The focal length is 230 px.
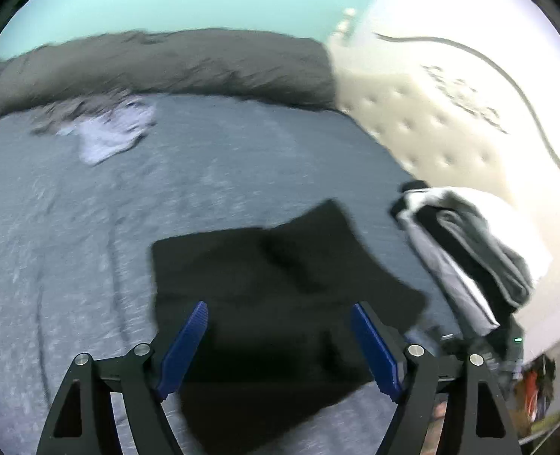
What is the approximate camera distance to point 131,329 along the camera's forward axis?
0.18m

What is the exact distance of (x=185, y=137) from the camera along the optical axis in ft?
1.40

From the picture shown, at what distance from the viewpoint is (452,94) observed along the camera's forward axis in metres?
0.51

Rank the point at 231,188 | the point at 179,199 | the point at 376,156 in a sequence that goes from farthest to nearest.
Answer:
the point at 376,156 > the point at 231,188 > the point at 179,199

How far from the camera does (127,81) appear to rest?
1.501ft

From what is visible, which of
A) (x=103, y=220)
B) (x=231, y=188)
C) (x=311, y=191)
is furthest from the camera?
(x=311, y=191)

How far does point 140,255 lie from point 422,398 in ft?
0.93

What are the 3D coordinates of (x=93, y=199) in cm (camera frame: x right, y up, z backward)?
(-26.2, 4.4, -24.9)

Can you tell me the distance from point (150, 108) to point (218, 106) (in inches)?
7.50

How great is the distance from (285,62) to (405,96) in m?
0.44

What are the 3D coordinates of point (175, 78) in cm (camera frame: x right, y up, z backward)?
(-30.8, 44.6, -54.0)

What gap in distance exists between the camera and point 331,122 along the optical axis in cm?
72.7

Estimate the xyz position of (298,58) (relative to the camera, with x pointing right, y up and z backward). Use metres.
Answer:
(0.068, 0.625, -0.693)

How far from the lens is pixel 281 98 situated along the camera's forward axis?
2.488ft

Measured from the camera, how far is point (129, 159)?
32.6 cm

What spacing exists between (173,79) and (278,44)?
38.4 centimetres

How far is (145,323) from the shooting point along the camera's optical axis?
0.622ft

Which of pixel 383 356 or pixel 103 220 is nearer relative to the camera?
pixel 383 356

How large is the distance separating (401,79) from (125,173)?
34.29 inches

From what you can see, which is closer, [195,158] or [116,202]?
[116,202]

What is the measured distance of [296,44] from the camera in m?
0.68

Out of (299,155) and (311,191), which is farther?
(299,155)

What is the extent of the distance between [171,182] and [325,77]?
0.78 m
